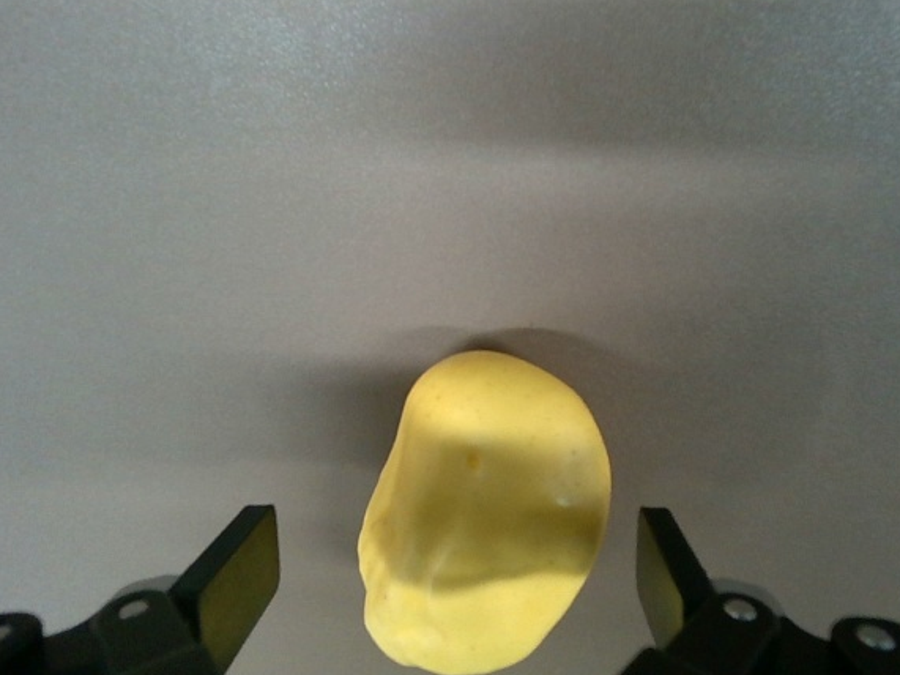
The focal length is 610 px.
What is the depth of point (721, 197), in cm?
14.3
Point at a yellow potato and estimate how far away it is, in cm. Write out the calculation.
Location: (486, 514)
Endpoints: (378, 481), (593, 559)
Size in the image = √((593 − 378)² + (559 − 481)²) = 229 px
True size ≈ 5.6 cm
Distance from the camera = focal length × true size / size in the image = 610 × 5.6 / 229 = 14.9 cm
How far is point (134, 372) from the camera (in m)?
0.174
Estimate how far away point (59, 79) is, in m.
0.143
